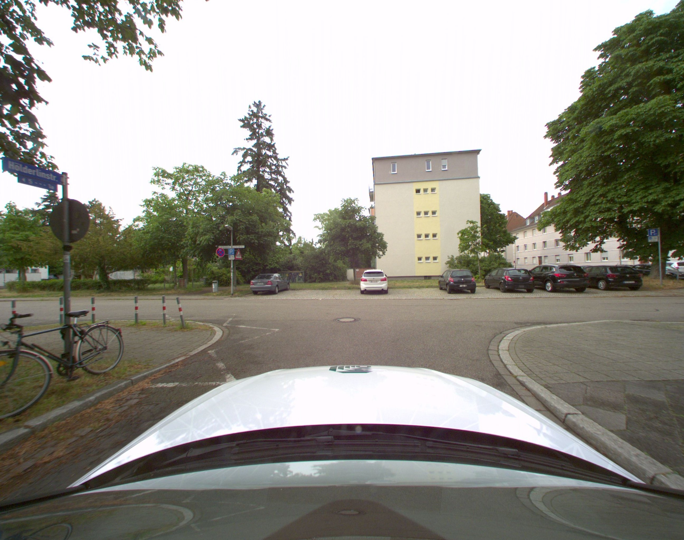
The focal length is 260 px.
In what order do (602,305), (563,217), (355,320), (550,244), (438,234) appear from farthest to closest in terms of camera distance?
(550,244)
(438,234)
(563,217)
(602,305)
(355,320)

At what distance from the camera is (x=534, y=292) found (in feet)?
48.4

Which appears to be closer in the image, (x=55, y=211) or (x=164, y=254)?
(x=55, y=211)

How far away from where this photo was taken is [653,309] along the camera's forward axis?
8058 mm

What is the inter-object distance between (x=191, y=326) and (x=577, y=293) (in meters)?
17.9

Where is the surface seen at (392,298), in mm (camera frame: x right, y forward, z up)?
(2568, 14421, -1654)

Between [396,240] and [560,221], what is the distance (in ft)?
51.7

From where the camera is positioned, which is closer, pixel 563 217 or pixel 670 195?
pixel 670 195

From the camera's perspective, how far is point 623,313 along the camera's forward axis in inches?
295

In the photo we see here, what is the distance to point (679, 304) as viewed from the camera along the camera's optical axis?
8706mm

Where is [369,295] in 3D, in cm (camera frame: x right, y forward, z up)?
(136, 1533, -163)

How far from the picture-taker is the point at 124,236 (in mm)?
20099

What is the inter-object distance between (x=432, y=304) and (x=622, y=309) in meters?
5.75

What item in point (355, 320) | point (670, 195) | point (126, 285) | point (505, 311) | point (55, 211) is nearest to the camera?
point (55, 211)

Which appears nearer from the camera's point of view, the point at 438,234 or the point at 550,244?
the point at 438,234

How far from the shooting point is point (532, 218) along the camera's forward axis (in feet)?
190

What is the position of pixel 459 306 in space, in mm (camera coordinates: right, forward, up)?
(4204, 9571, -1403)

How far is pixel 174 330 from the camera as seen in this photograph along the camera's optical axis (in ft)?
21.0

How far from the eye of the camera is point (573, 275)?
1411cm

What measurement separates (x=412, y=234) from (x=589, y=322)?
84.5ft

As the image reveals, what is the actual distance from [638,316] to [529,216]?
63.2 m

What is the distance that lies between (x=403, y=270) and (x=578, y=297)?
19.9 metres

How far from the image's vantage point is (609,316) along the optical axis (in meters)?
7.21
